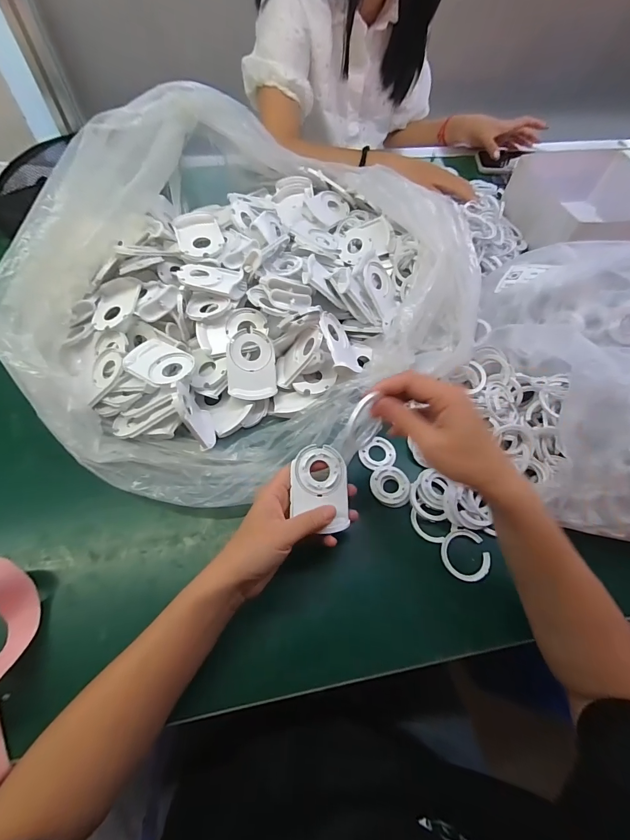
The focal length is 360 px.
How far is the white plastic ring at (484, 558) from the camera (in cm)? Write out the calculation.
Edge pixels: (465, 529), (465, 582)
Physical span: about 5.7 cm
Span in pixels = 582 - 529 = 53 px
Distance = focal length * physical span / span in pixels = 360 * 5.7 / 53 = 38.7 cm
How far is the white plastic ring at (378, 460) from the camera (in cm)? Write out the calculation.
Edge pixels: (358, 454), (396, 454)
Physical span: about 4.6 cm
Span in pixels = 396 - 358 = 38 px
Distance = focal length * physical span / span in pixels = 360 * 4.6 / 38 = 43.6 cm
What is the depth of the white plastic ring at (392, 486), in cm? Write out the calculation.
Edge pixels: (389, 466), (390, 507)
Physical span: about 4.8 cm
Span in pixels = sqrt((390 - 389)^2 + (507 - 466)^2) = 41 px
Distance = focal length * physical span / span in pixels = 360 * 4.8 / 41 = 42.1 cm
